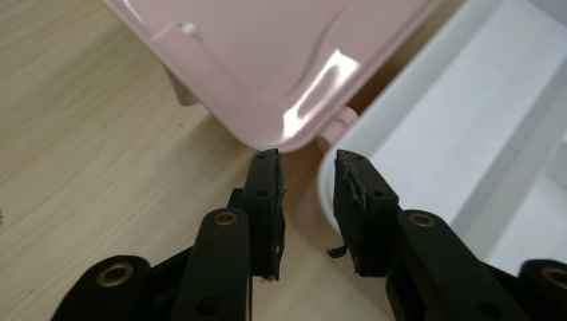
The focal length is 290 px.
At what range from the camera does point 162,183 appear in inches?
9.73

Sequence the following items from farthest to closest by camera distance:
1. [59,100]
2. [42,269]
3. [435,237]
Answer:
[59,100]
[42,269]
[435,237]

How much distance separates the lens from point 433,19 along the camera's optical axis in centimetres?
32.3

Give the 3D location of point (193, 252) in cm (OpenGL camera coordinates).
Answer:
(-1.9, -1.9, -6.1)

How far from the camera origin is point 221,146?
0.260m

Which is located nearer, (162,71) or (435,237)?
(435,237)

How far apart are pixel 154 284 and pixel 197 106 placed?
0.749 feet

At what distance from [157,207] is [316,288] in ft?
0.481

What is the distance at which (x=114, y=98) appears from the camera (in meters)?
0.265

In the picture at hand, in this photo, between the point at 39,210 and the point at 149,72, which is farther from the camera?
the point at 149,72

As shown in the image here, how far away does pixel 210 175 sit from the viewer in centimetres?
25.3

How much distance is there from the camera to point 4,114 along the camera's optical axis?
0.830 feet

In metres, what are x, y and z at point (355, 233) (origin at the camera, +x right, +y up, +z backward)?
(0.020, -0.021, -0.083)

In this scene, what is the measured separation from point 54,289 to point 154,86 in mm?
184

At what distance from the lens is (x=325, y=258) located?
9.50 inches

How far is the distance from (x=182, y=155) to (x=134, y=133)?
0.159 ft

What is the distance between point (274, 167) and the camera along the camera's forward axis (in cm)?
9.4

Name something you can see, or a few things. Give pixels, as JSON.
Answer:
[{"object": "lid", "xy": [266, 60]}, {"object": "tray", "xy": [441, 134]}]
